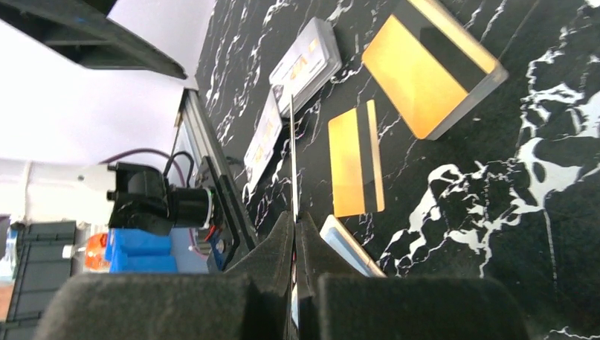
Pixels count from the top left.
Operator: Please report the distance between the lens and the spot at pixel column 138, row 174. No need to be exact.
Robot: 0.43 m.
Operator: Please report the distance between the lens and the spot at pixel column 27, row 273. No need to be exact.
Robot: 2.08 m.
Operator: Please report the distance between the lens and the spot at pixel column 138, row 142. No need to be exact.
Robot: 0.73 m.
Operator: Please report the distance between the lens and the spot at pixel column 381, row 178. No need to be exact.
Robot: 0.23 m.
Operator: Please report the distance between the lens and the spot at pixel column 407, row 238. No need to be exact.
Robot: 0.21 m.
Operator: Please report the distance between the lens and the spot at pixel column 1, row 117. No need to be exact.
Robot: 0.58 m.
